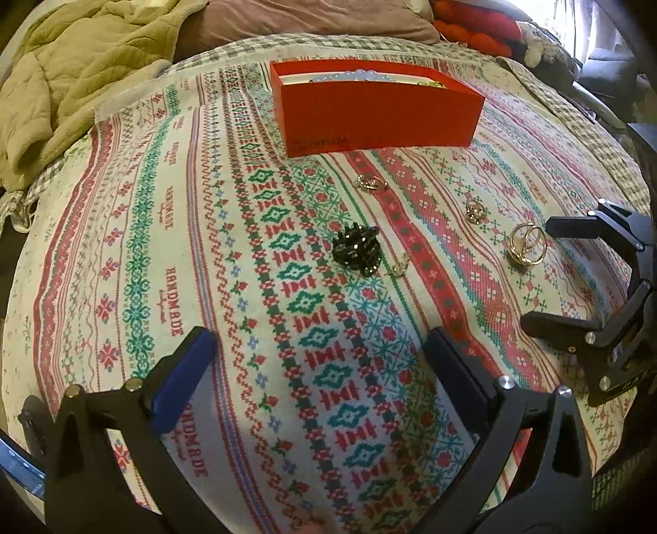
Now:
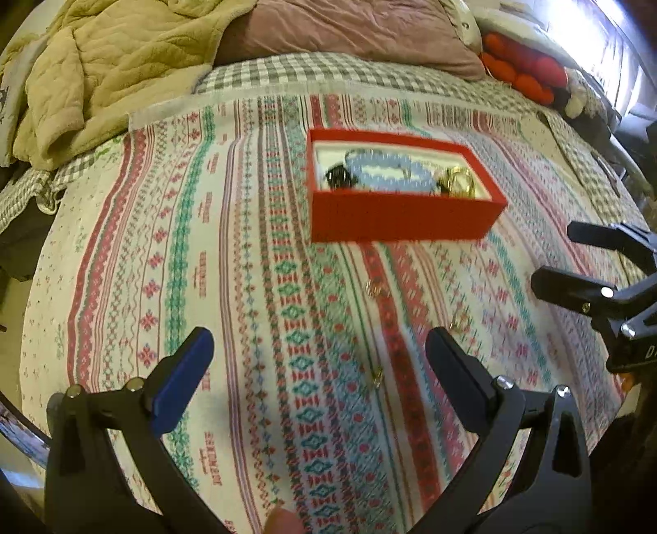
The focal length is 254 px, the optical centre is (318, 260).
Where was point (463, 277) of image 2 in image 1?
[462, 172]
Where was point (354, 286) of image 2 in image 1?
[344, 183]
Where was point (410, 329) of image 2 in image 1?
[422, 220]
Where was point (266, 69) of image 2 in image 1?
[225, 50]
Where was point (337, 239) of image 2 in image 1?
[316, 152]
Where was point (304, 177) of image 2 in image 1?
[272, 116]
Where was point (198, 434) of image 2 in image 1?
hidden
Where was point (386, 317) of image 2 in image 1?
[390, 208]
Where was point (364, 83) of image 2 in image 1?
[321, 46]
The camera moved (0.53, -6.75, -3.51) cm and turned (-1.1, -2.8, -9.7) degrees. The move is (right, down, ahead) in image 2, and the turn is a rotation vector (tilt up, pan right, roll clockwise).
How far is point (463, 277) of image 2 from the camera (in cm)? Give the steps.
In image 1: (462, 172)
Lens distortion: too large to triangulate
Estimated depth ≈ 19.8 cm
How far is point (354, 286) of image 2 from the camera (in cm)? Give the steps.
In image 1: (344, 183)
Lens distortion: small
Without the rotation = (344, 183) rotated by (1.1, 2.8, 9.7) degrees = (370, 184)
Parallax in y = 184 - 286 = -102 px
Pixels from centre = 184 - 260 = -76 px
Depth = (focal length × move down - pixels from centre × move ahead) / parallax = (254 × (-6.75) - (-76) × (-3.51)) / (-102) = (-1714.5 - 266.76) / (-102) = -1981.26 / (-102) = 19.4 cm
